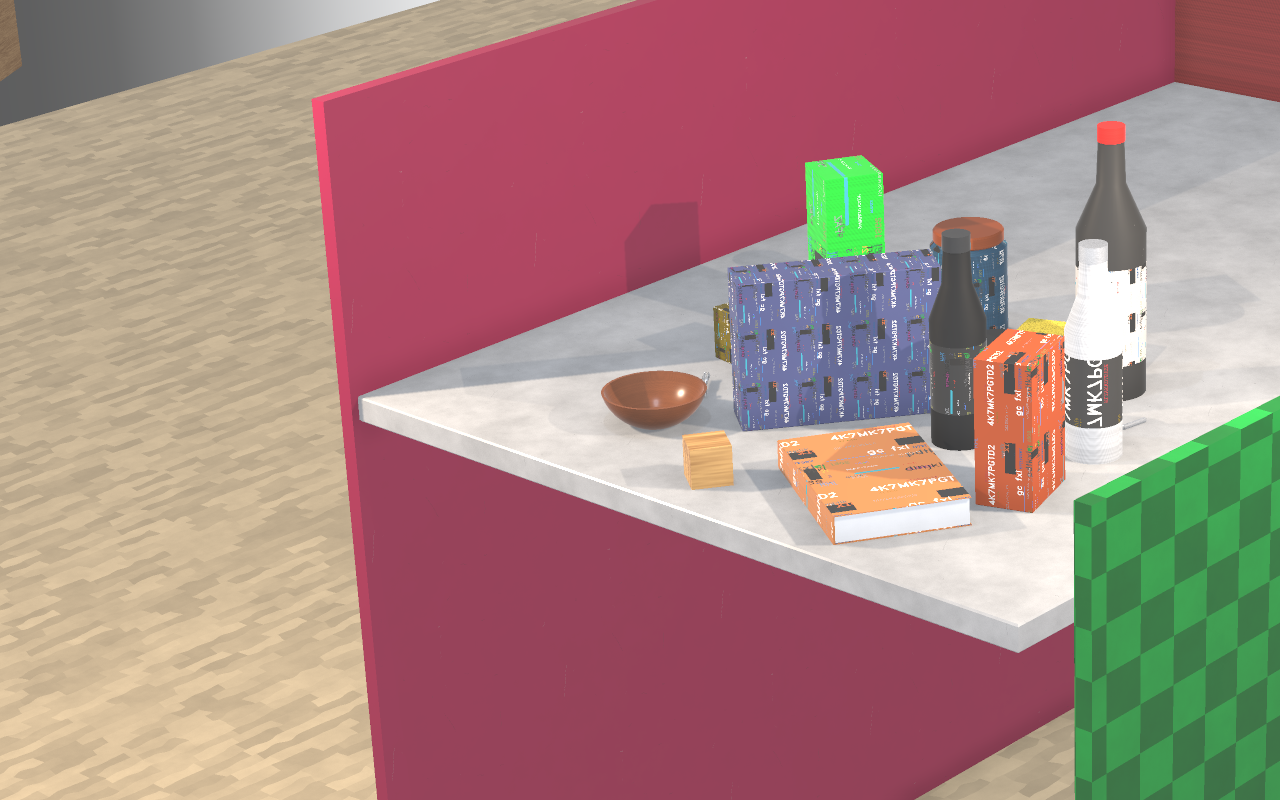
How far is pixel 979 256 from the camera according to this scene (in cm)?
361.4

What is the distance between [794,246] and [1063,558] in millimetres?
995

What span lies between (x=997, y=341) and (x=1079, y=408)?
14.1 cm

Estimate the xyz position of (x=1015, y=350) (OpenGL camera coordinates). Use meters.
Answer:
(0.374, 0.049, -3.202)

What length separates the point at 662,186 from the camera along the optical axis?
3.896m

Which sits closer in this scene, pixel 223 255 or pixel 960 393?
pixel 960 393

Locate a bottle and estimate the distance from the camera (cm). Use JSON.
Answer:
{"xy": [955, 345], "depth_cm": 333.7}

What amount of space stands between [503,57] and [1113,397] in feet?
2.723

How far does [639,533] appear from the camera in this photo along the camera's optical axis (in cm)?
400.9

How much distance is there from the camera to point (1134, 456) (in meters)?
3.340

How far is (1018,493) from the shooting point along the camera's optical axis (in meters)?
3.218

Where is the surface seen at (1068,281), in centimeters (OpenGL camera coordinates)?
(51.3, 14.2, -384.9)

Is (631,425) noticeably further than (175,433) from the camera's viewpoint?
No

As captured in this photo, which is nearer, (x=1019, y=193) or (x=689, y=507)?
(x=689, y=507)

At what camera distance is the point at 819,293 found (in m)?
3.414

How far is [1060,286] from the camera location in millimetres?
3834

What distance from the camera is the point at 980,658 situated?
458.9 cm

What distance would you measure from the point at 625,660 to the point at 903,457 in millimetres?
850
